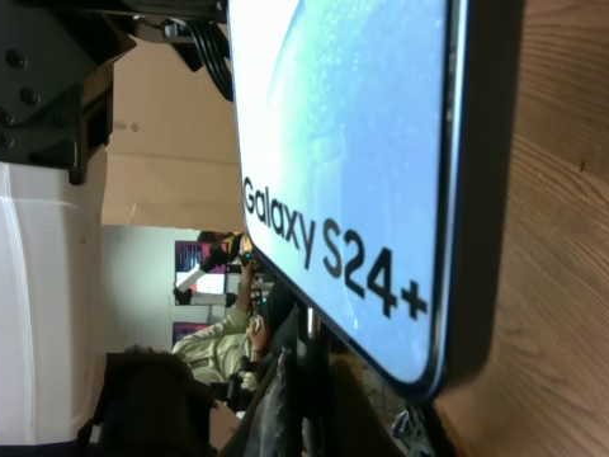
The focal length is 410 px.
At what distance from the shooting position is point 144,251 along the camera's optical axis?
319.1cm

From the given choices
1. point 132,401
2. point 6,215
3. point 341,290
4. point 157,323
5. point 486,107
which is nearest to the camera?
point 486,107

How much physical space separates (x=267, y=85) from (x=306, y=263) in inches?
1.36

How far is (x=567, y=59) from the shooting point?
14.16 inches

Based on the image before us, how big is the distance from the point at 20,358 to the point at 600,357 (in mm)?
400

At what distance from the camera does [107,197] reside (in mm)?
782

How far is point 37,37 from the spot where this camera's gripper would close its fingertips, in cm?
17.1

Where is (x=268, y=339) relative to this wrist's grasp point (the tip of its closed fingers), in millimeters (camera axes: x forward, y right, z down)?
(1888, -174, 496)

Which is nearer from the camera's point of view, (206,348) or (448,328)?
(448,328)

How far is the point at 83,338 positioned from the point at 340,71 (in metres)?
0.248

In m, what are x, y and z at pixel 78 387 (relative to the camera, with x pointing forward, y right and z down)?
(0.252, -0.136, 0.096)

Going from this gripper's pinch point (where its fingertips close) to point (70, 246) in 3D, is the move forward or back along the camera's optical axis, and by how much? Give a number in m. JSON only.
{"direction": "forward", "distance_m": 0.122}

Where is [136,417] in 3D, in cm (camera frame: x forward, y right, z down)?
(28.4, -11.3, 12.8)

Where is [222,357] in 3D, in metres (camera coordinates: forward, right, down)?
(2.078, -0.405, 0.642)

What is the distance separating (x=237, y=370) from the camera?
6.401ft

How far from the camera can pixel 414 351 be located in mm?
46

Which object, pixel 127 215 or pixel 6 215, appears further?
pixel 127 215

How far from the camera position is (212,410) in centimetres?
33.6

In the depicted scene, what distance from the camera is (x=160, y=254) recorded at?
3.201 metres

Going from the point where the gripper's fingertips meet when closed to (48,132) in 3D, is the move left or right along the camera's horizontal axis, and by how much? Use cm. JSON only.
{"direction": "left", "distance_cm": 11.7}

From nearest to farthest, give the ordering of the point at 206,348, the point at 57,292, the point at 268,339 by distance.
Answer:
the point at 57,292 → the point at 268,339 → the point at 206,348

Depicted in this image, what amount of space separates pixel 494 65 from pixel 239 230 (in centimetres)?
83.8

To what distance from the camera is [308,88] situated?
6.2cm

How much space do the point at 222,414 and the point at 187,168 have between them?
0.541 m

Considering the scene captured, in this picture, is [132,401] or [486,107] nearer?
[486,107]

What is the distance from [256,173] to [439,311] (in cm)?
6.0

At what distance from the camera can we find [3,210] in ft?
0.657
